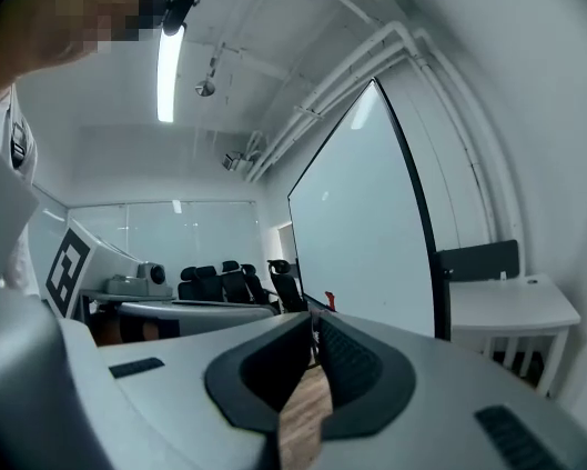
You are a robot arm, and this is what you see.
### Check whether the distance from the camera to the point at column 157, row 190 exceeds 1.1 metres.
yes

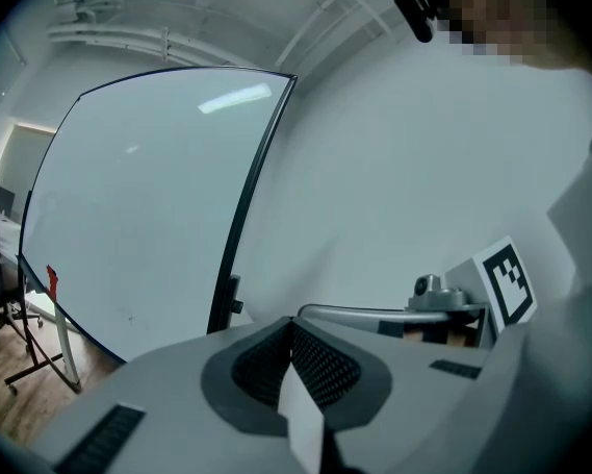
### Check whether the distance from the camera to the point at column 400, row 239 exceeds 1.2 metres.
no

